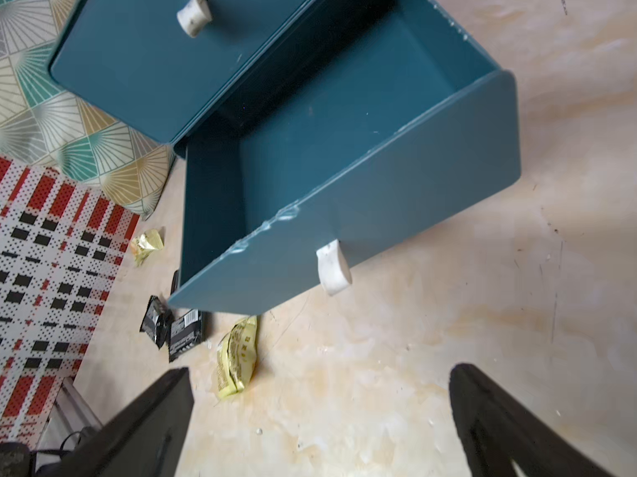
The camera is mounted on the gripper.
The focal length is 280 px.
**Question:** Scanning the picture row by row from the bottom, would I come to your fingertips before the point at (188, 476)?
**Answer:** No.

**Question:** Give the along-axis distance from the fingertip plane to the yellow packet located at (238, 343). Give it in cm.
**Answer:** Looks like 14.3 cm.

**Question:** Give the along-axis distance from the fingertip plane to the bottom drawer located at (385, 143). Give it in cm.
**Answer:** Looks like 3.8 cm.

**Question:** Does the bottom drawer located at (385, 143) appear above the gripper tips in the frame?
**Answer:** Yes.

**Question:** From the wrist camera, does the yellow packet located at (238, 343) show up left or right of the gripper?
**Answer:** Left, as far as I can tell.

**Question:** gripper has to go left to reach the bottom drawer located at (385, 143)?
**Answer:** No

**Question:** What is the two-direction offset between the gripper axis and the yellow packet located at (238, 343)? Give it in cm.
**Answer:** The gripper should go 8.2 cm left and 13.6 cm down.

